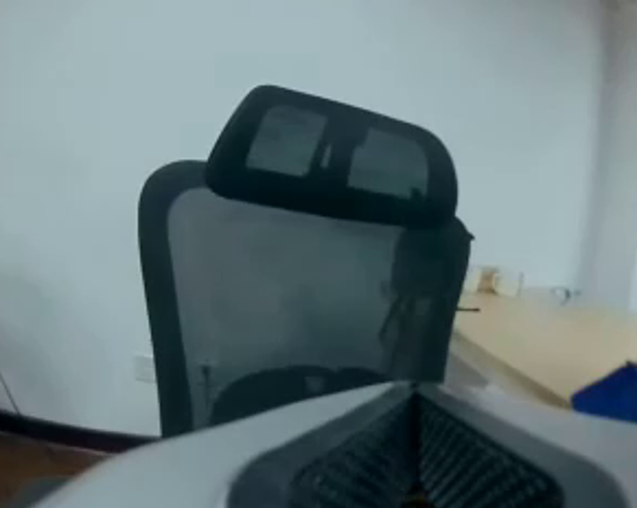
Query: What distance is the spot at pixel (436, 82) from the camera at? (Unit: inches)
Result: The depth is 37 inches.
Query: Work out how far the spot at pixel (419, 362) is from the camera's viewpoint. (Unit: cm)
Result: It's about 48 centimeters away.
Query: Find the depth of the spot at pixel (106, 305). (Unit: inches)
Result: It's about 35 inches away.
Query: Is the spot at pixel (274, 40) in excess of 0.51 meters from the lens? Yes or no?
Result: Yes.
